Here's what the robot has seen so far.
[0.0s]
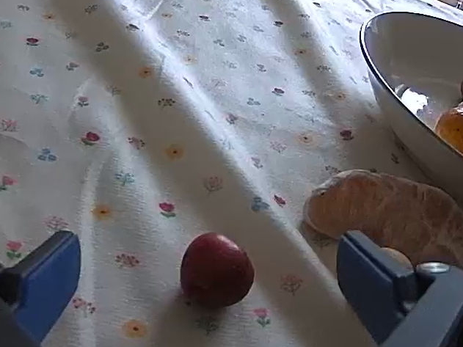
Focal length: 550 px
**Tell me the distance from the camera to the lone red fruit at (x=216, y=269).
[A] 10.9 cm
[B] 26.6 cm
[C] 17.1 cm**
C

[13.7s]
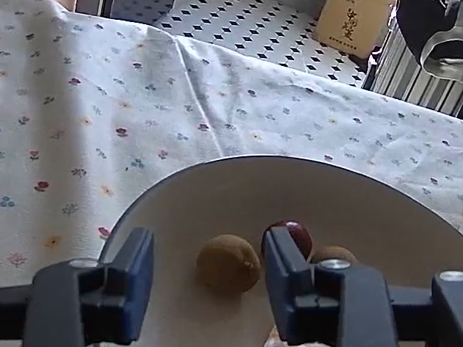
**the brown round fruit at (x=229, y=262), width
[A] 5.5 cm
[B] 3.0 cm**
B

